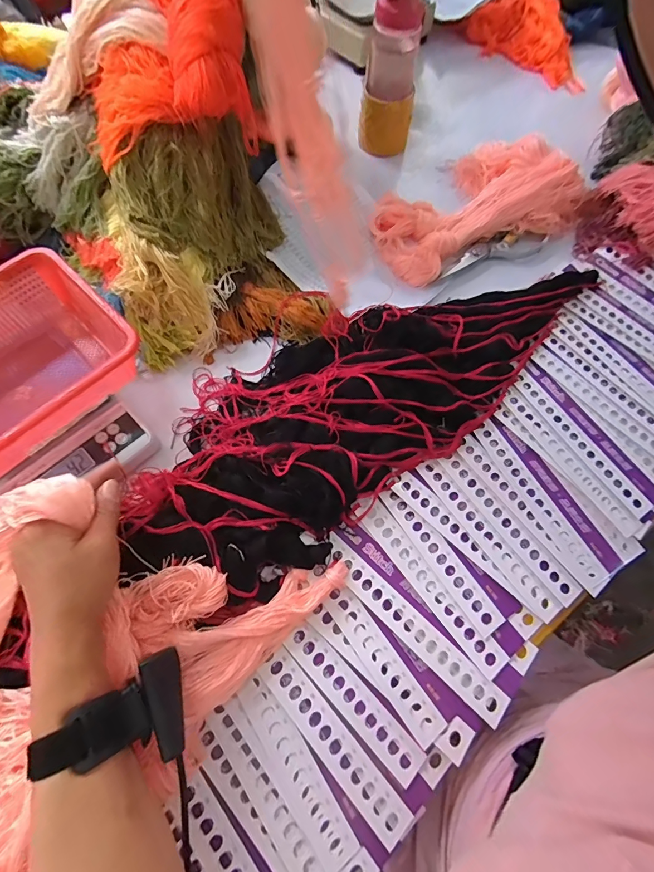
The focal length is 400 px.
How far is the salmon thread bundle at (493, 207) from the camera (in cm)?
59.2
